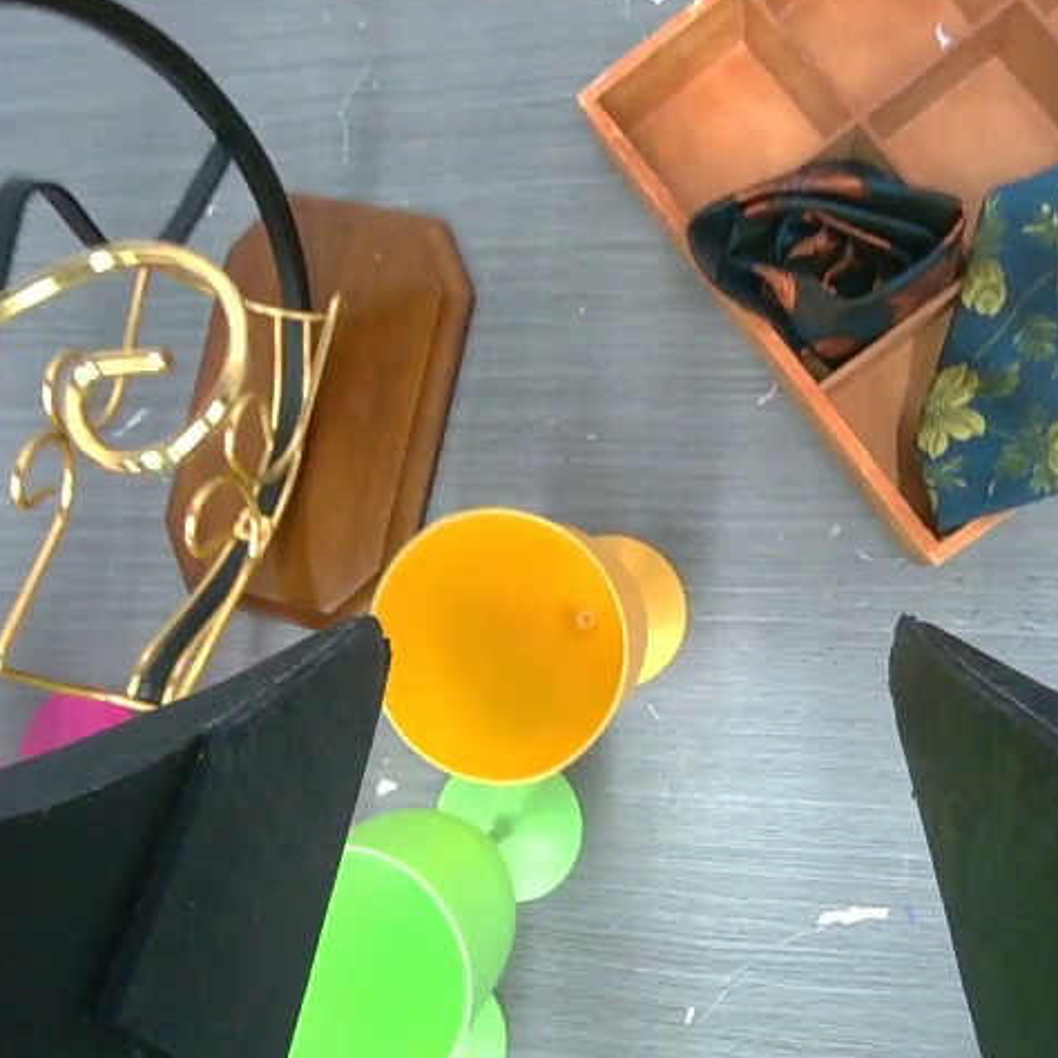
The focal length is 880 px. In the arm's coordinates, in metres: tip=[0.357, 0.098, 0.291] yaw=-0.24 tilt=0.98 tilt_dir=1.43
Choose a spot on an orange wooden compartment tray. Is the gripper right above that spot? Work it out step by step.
Orange wooden compartment tray: pixel (963, 88)
Going straight down, the gripper lands at: (731, 622)
Error right in the image ≈ 0.113 m
Error up in the image ≈ 0.248 m
Image right, in the arm's axes = (cos(yaw), sin(yaw)) = (cos(-0.24), sin(-0.24)) = (0.971, -0.238)
Image up, in the arm's axes = (-sin(yaw), cos(yaw)) = (0.238, 0.971)
Move = error right × image right + error up × image up = 0.113 × (0.971, -0.238) + 0.248 × (0.238, 0.971) = (0.169, 0.214) m
New position = tip + move = (0.357, 0.098) + (0.169, 0.214) = (0.526, 0.312) m
Length of the move = √(0.169² + 0.214²) = 0.273 m
Lined up (within 0.02 m)? 0.273 ≥ 0.02, so no
